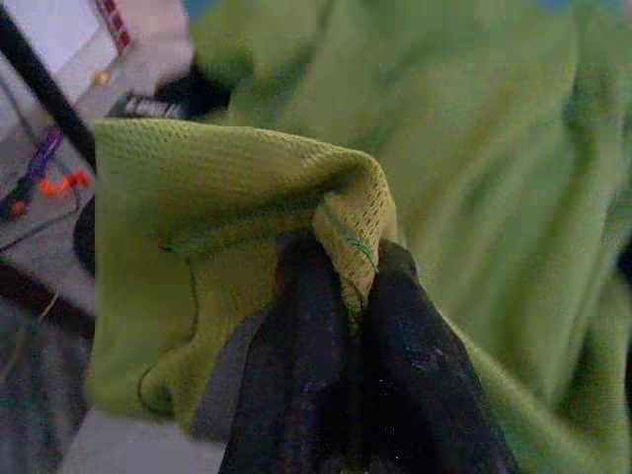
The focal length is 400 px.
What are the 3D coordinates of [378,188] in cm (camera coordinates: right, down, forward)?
(1.2, -1.0, 7.9)

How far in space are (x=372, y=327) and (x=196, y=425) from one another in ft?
0.17

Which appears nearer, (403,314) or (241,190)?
(403,314)

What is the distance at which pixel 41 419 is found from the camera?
2.309ft

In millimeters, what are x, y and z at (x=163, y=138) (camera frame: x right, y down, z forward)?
(-33, -21, 86)

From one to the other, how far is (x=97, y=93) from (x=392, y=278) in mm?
1216

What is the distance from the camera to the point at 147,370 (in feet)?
0.35

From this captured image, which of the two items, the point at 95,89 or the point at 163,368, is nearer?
the point at 163,368

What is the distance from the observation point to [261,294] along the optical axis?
0.333ft

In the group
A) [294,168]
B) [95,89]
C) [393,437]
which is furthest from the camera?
[95,89]

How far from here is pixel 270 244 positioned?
100mm

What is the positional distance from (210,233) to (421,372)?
0.219 ft

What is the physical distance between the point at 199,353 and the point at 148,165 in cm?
4.8

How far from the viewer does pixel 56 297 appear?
20.75 inches

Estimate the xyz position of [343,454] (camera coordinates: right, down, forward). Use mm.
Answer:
(4, 34, 63)

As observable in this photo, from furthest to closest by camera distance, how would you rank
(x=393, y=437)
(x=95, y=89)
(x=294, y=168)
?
(x=95, y=89) → (x=294, y=168) → (x=393, y=437)

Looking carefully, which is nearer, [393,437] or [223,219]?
[393,437]

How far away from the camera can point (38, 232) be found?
86.1cm

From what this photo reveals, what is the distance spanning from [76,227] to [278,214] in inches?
35.11

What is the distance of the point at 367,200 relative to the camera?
0.08 metres

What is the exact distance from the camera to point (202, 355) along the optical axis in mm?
103

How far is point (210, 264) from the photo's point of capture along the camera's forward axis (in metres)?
0.11

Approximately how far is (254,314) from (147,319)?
0.122 ft
